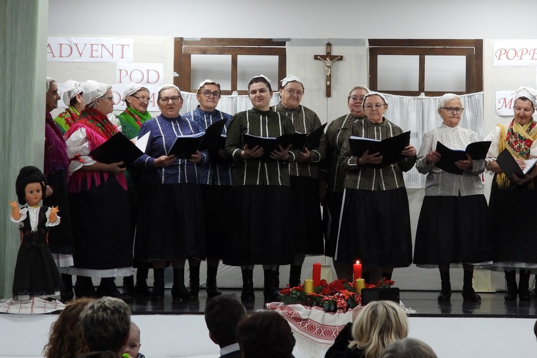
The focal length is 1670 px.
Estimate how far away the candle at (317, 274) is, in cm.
1145.5
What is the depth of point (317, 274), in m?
11.426
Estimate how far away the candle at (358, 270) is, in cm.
1145.5
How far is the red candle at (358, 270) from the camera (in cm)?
1145.5
